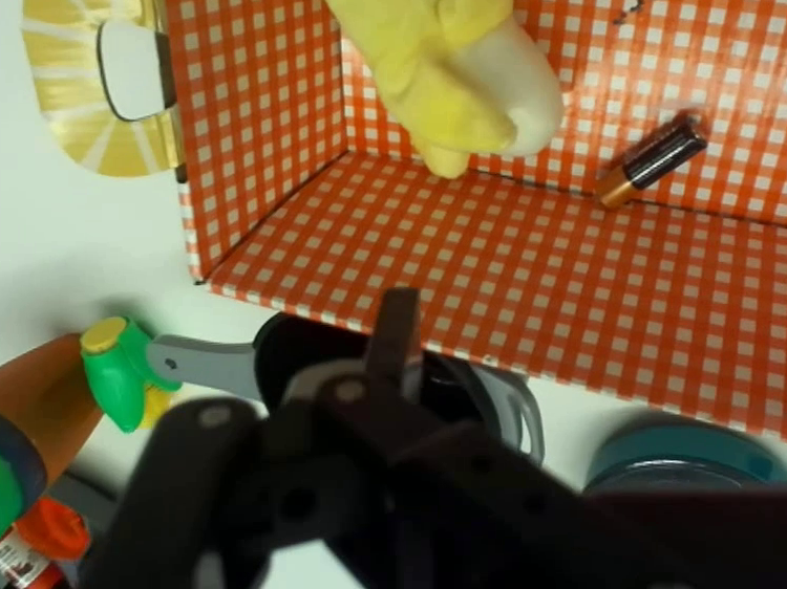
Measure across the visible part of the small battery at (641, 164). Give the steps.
Actual span ≈ 5.1 cm
Endpoints: (594, 196), (699, 126)
Apparent span = √((699 − 594)² + (196 − 126)²) = 126 px
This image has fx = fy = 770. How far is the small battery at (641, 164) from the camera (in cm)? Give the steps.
Distance = focal length × actual span ÷ apparent span = 770 × 5.1 ÷ 126 = 31.2 cm
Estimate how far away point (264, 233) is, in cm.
31.8
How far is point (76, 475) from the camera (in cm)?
57.5
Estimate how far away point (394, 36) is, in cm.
27.8
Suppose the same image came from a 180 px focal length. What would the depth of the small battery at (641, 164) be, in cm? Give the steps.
Distance = focal length × actual span ÷ apparent span = 180 × 5.1 ÷ 126 = 7.3 cm
